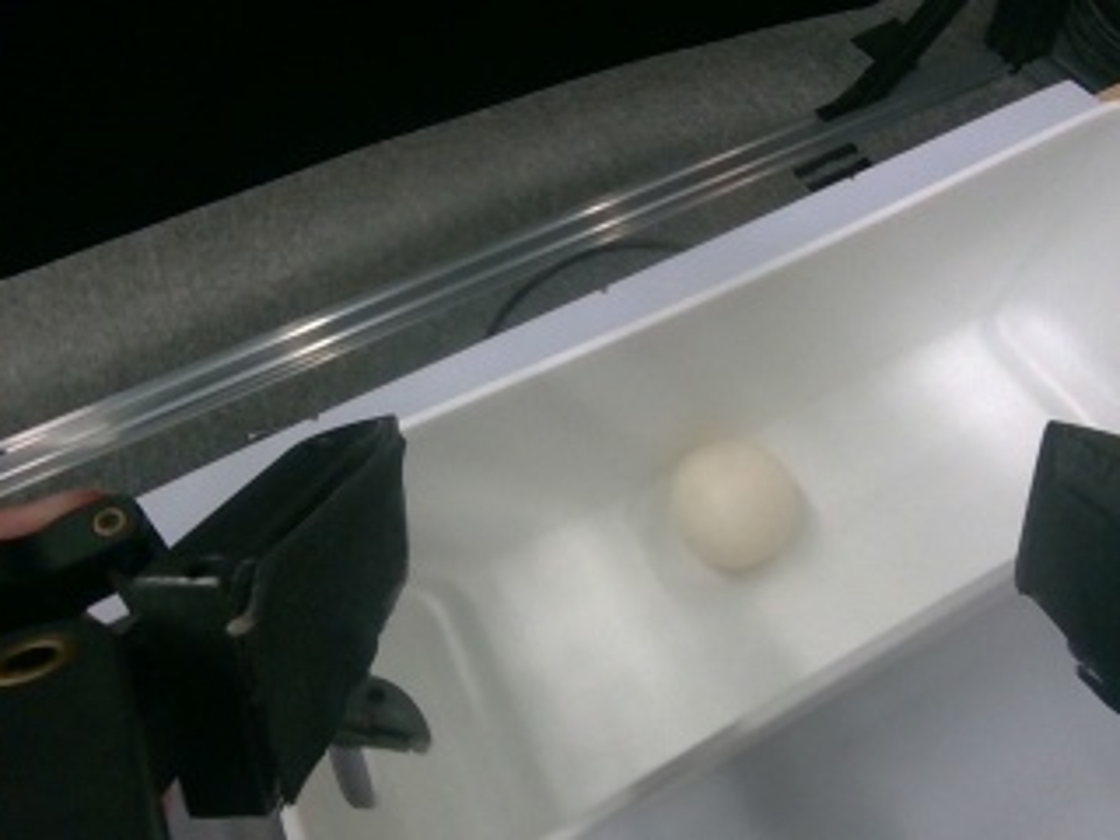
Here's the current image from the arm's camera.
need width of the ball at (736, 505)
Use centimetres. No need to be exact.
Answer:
5 cm
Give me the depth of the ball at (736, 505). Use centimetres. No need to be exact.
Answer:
26 cm
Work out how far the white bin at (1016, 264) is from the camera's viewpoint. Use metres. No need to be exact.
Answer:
0.27 m
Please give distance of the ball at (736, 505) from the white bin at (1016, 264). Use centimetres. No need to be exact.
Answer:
13 cm
